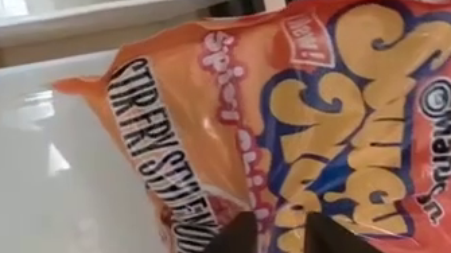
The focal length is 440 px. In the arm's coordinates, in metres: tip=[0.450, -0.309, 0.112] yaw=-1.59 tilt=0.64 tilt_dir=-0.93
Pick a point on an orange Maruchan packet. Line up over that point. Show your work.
Orange Maruchan packet: pixel (287, 113)
Spot straight below the gripper: (146, 203)
Offset right in the picture ≈ 0.005 m
Offset up in the picture ≈ 0.031 m
Picture right, in the arm's axes = (cos(yaw), sin(yaw)) = (cos(-1.59), sin(-1.59)) = (-0.019, -1.000)
Picture up, in the arm's axes = (-sin(yaw), cos(yaw)) = (1.000, -0.019)
Move = offset right · picture right + offset up · picture up = 0.005 · (-0.019, -1.000) + 0.031 · (1.000, -0.019) = (0.031, -0.006) m
Target = tip + move = (0.450, -0.309) + (0.031, -0.006) = (0.481, -0.315) m
Distance to move = √(0.031² + (-0.006)²) = 0.032 m
Lined up before the move (within 0.02 m)? 0.032 ≥ 0.02, so no
